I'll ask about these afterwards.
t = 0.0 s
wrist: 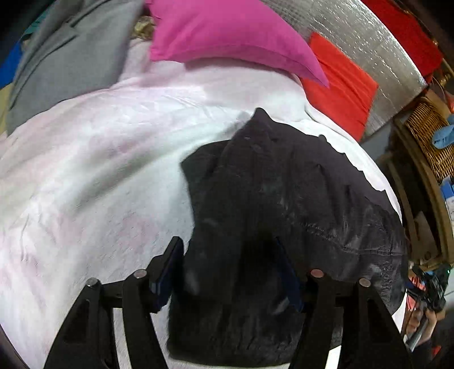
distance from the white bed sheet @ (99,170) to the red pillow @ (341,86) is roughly 30.2 in
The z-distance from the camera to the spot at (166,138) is 7.4 in.
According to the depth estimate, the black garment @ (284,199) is 5.8 in from the camera.
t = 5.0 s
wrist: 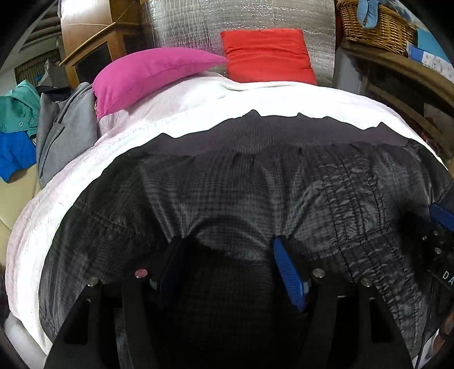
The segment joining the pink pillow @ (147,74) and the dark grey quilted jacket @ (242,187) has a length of 16.0 in.
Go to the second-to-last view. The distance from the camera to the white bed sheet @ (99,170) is 5.5 in.
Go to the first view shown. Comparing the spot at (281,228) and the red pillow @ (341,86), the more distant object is the red pillow @ (341,86).
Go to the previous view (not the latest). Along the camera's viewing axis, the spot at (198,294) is 3.7 in out.
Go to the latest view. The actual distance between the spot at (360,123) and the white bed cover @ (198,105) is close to 16.2 in.
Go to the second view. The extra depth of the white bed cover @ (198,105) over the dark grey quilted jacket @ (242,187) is 11.3 in.
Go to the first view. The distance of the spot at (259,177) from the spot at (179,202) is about 3.0 in.
